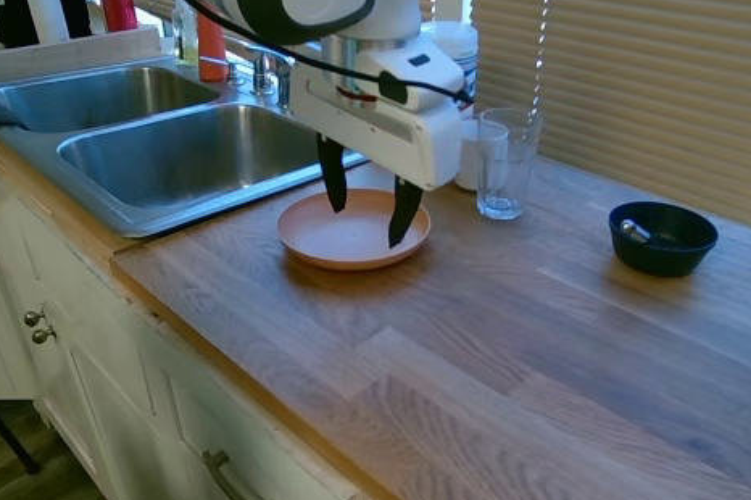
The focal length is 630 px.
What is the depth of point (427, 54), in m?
0.536
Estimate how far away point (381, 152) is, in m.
0.584
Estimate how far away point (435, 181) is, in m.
0.553
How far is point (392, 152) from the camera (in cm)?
57.3
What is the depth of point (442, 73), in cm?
52.3
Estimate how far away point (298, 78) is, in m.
0.621
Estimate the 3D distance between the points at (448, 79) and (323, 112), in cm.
14.9
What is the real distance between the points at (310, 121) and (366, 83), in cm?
12.8
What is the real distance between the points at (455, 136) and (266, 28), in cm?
18.4
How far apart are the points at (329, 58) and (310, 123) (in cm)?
11.4
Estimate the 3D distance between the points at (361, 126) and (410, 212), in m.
0.098
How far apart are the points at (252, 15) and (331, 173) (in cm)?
24.6
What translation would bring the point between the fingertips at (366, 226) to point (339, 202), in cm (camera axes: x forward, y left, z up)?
1.0, 3.0, 2.7
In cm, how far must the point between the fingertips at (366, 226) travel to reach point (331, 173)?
6.8
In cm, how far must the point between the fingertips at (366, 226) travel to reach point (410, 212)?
7.1
